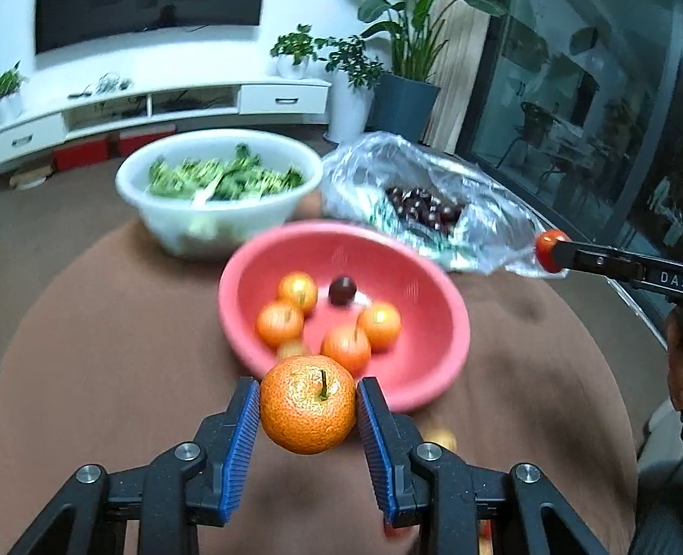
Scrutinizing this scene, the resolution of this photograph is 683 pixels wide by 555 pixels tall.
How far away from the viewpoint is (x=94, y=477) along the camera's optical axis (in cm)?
5.4

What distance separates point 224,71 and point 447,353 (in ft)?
6.972

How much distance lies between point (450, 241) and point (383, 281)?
9.8 cm

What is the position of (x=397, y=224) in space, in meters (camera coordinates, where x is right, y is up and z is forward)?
(0.060, 0.056, 0.352)

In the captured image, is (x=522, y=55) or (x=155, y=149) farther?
(x=522, y=55)

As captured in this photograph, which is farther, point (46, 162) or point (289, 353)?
point (46, 162)

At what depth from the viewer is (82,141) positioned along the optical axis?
4.503 feet

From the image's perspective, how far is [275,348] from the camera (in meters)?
0.259

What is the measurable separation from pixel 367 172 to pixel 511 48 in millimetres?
2800

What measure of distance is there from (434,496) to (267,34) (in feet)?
7.501

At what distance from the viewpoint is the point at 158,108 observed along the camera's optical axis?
1.531 meters

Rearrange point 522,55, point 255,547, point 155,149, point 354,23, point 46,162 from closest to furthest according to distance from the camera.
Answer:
1. point 255,547
2. point 155,149
3. point 46,162
4. point 354,23
5. point 522,55

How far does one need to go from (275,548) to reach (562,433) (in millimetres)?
281

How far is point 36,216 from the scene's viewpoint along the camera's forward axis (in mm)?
1068

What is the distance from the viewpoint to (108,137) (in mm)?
1464

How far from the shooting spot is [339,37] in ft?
6.086

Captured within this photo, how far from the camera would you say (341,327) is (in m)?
0.266

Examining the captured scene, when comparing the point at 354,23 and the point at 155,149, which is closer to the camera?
the point at 155,149

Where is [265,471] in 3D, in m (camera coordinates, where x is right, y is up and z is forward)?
(-0.048, -0.129, 0.194)

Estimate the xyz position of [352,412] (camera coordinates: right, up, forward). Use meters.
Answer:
(0.005, -0.051, 0.120)

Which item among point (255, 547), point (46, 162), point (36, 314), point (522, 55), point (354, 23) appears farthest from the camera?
point (522, 55)

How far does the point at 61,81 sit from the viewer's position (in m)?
1.167

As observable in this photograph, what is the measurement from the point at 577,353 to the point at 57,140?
7.001 feet
